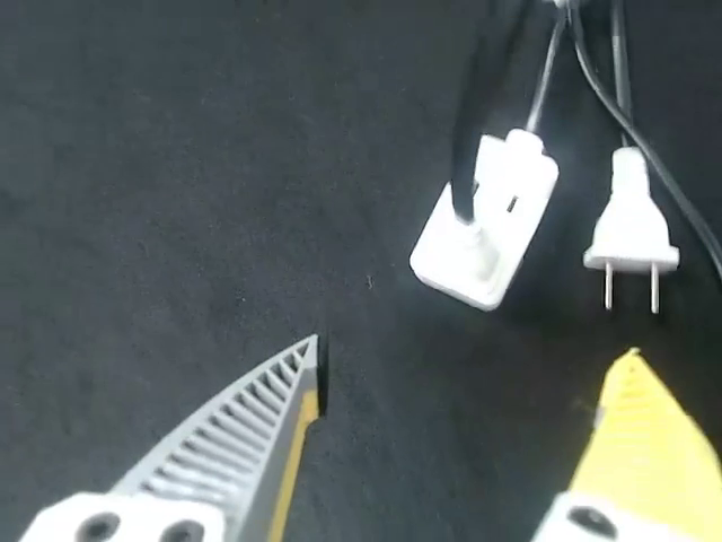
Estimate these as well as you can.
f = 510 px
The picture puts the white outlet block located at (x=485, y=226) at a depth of 16 cm.
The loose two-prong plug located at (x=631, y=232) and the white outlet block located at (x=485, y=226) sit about 4 cm from each other.
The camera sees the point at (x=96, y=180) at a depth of 19 cm.
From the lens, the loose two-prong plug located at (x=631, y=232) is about 15 cm away.
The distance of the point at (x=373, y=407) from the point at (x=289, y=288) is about 5 cm.
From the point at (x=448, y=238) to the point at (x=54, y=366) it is 15 cm.
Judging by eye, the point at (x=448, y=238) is 16 cm from the camera.
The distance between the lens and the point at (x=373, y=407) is 17 cm.
